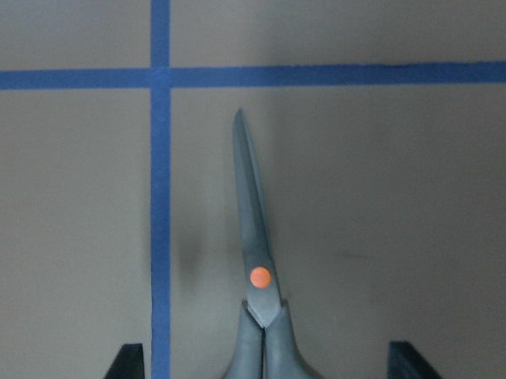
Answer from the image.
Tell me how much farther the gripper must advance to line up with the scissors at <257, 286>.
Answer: Approx. 0.04 m.
